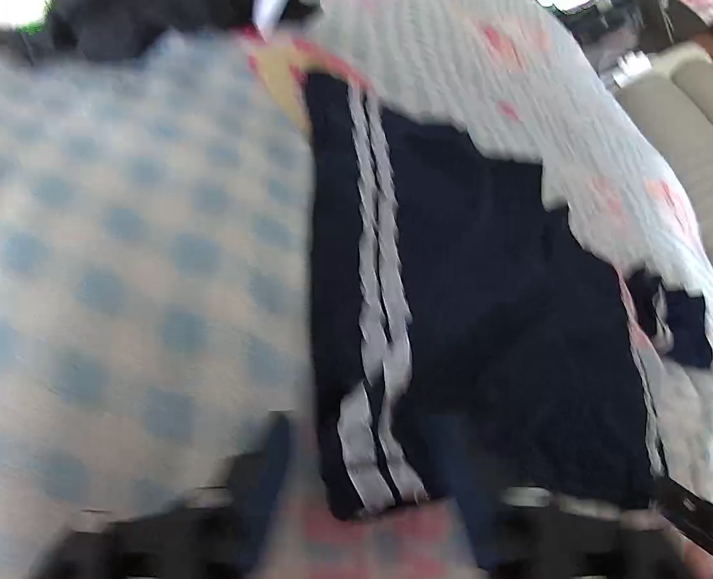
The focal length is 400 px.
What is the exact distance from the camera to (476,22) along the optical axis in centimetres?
63.1

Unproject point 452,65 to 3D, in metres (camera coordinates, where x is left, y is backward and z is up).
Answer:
(-0.115, -0.427, 0.276)

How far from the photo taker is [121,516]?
0.09 meters

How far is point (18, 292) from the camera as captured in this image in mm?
88

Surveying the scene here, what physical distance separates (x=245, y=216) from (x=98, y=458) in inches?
4.21

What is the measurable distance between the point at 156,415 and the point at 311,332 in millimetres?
66

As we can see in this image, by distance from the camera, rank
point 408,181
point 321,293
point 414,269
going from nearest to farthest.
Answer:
point 321,293
point 414,269
point 408,181

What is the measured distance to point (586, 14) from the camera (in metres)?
1.46

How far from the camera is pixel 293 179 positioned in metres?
0.19

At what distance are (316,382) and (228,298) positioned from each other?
43mm

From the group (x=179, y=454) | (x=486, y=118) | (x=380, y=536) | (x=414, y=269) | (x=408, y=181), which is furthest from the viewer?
(x=486, y=118)

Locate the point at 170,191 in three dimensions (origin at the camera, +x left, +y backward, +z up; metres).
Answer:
(0.071, -0.140, 0.039)

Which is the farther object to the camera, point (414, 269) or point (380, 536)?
point (414, 269)

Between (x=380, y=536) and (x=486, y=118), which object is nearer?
(x=380, y=536)

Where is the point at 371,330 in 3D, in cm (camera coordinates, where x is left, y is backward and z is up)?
(-0.6, -15.2, -1.6)

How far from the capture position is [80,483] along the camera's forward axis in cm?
8.2

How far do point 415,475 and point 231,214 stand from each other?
4.89 inches

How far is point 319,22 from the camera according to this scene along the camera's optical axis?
31.3 cm

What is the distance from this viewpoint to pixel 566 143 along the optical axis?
0.55 meters

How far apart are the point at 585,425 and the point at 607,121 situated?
2.811ft

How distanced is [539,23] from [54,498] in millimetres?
1233

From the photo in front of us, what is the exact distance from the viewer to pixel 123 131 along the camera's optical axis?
0.465 feet

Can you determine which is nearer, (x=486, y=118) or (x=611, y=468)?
(x=611, y=468)
